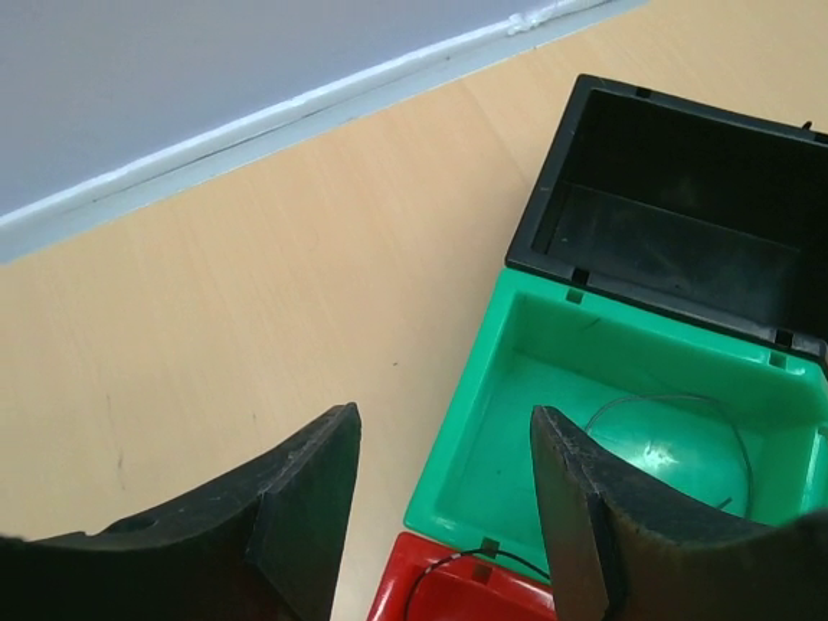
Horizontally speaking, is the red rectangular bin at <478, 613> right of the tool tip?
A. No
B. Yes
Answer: B
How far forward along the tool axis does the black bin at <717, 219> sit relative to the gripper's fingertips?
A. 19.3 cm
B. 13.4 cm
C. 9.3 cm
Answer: A
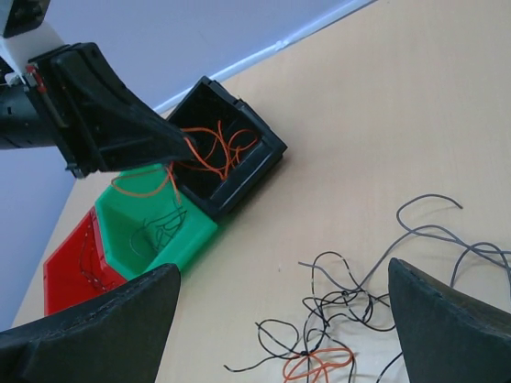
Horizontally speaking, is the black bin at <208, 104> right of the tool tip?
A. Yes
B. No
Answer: B
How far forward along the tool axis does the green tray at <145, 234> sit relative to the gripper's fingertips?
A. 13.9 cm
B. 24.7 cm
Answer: B
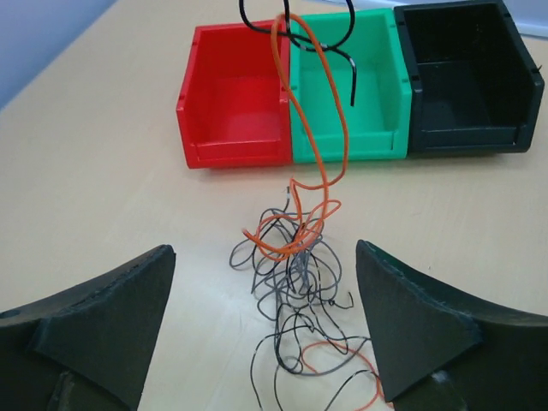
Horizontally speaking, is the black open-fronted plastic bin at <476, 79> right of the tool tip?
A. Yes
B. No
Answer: A
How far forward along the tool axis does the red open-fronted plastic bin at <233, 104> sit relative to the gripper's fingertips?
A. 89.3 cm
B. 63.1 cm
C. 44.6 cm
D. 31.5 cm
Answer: D
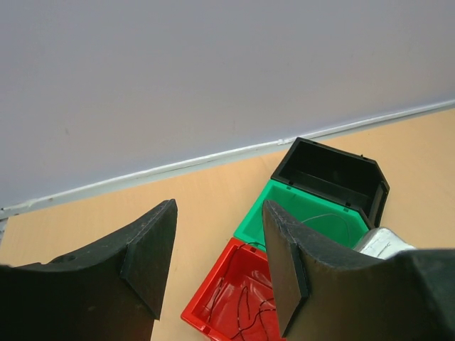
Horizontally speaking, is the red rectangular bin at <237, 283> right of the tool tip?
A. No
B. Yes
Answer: B
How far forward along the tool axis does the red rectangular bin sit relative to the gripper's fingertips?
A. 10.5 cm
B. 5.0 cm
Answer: B
